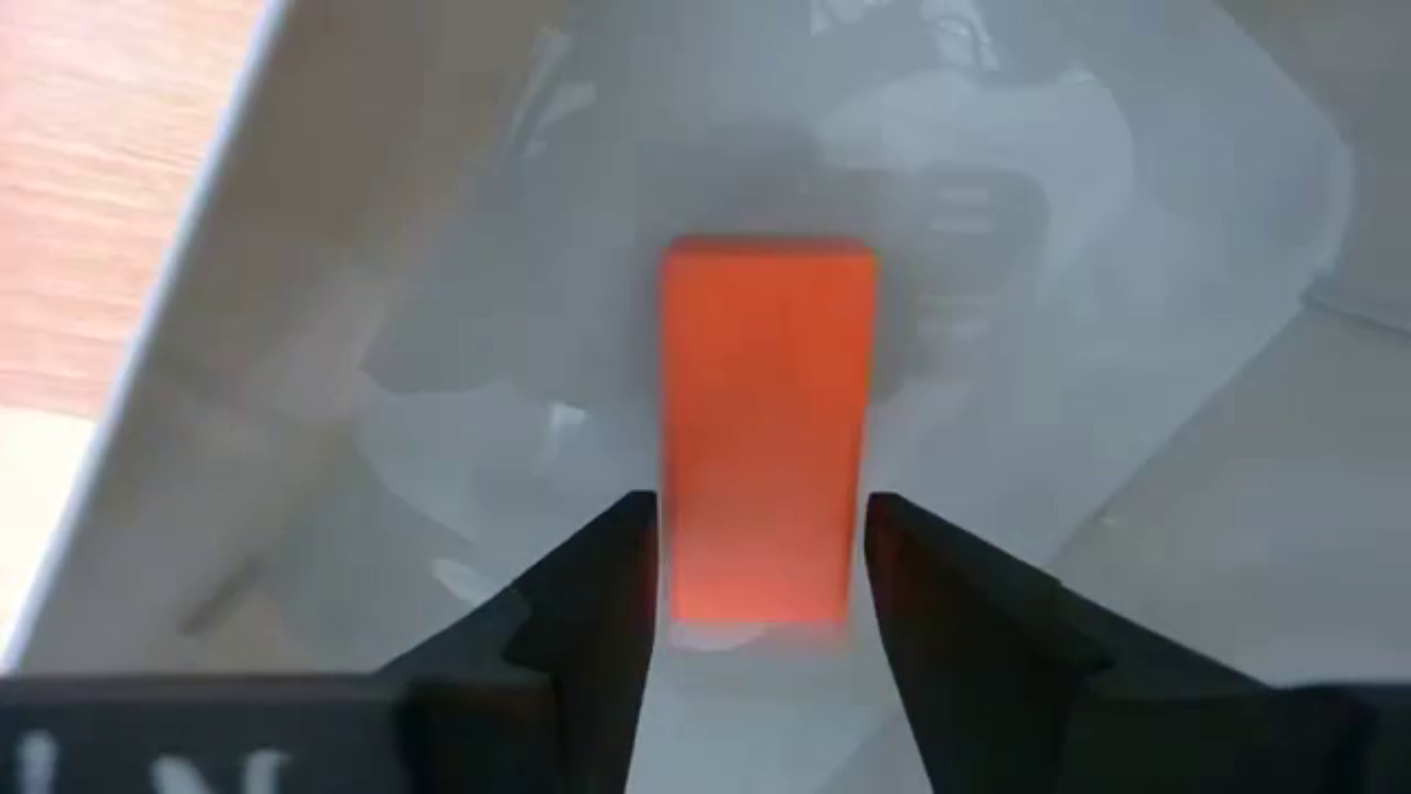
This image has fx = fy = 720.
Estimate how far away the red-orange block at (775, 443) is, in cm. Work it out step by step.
True size ≈ 2.7 cm
Endpoints: (662, 443), (863, 443)
Size in pixels = 863 − 662 = 201 px
Distance from the camera = focal length × true size / size in pixels = 720 × 2.7 / 201 = 9.7 cm
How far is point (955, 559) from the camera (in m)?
0.078
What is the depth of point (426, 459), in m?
0.130
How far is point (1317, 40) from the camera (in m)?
0.104
